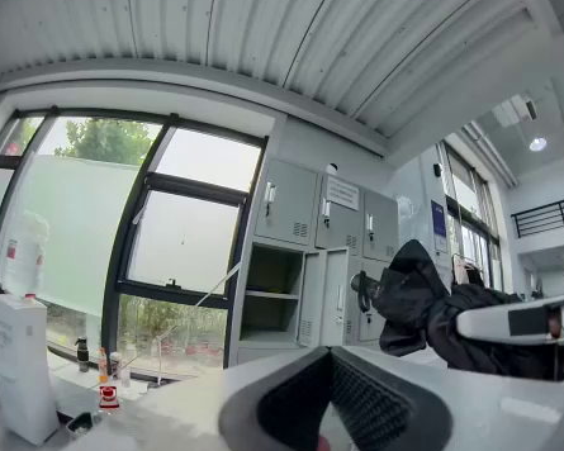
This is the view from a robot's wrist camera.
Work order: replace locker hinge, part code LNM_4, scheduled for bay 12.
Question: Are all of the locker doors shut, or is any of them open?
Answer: At least one of the lower locker doors is open.

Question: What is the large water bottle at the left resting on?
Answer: A white water dispenser

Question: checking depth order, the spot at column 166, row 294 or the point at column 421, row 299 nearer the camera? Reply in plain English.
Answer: The point at column 421, row 299, by the look of it.

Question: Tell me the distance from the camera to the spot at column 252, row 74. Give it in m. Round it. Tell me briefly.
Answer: About 1.5 meters.

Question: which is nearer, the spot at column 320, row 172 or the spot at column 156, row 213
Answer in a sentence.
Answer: Pretty sure it's the spot at column 320, row 172.

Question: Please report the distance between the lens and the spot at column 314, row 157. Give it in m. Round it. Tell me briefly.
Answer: Maybe 1.6 meters.

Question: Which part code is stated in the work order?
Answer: The part code stated in the work order is LNM_4.

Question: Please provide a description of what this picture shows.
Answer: The picture shows a bright room with large dark-framed windows, grey metal lockers, a water dispenser and a bundle of black material, viewed from above a gripper's two dark textured fingers.

